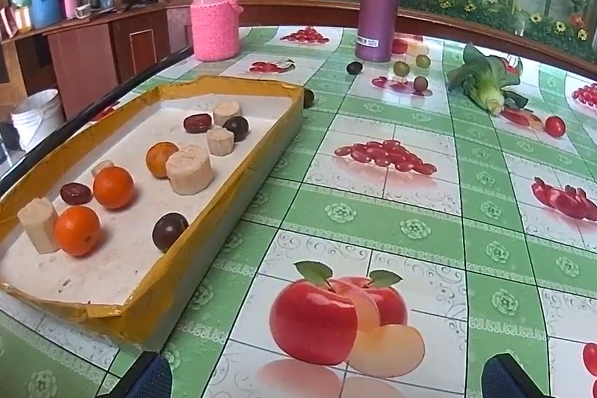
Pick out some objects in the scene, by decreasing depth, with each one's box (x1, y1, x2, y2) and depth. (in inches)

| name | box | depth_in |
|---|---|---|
| white bucket | [12, 89, 65, 152] | 53.9 |
| dark round fruit | [183, 113, 212, 134] | 13.7 |
| dark round fruit | [223, 116, 250, 142] | 13.3 |
| orange fruit | [145, 142, 179, 179] | 11.1 |
| dark round fruit | [60, 183, 93, 205] | 10.2 |
| orange fruit | [93, 166, 135, 210] | 10.0 |
| dark round fruit | [152, 212, 189, 252] | 8.9 |
| orange fruit | [54, 205, 101, 257] | 8.4 |

